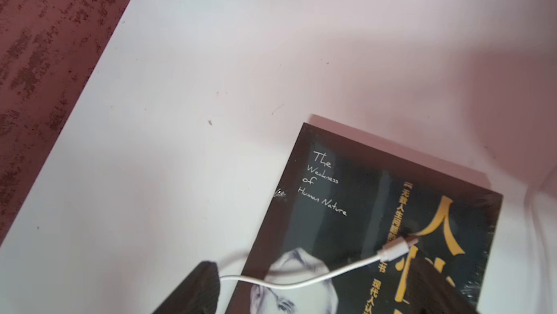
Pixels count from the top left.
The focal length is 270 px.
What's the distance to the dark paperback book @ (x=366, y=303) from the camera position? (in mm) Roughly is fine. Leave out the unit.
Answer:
172
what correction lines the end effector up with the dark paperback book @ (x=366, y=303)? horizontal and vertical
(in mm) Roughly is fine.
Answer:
35 right, 85 down
